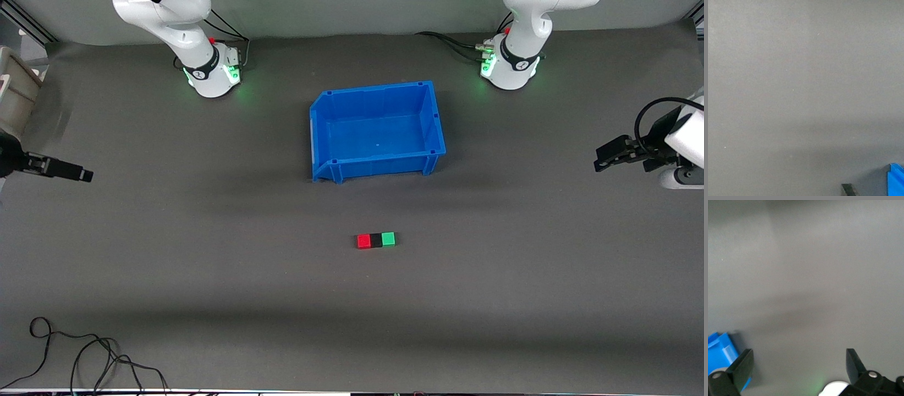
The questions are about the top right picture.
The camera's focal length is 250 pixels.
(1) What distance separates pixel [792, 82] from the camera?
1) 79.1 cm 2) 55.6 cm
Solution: 2
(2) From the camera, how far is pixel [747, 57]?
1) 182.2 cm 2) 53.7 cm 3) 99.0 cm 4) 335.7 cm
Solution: 2
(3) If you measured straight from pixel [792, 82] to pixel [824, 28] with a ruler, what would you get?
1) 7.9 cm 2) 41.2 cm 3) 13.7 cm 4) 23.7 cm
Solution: 3
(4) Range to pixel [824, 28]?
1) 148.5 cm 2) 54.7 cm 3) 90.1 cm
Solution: 2
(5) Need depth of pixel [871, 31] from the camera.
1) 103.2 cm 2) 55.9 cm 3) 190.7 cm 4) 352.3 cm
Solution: 2
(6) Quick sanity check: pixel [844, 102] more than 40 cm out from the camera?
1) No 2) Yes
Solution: 2
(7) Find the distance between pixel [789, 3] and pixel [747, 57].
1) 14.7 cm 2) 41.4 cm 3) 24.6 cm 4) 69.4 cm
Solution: 1
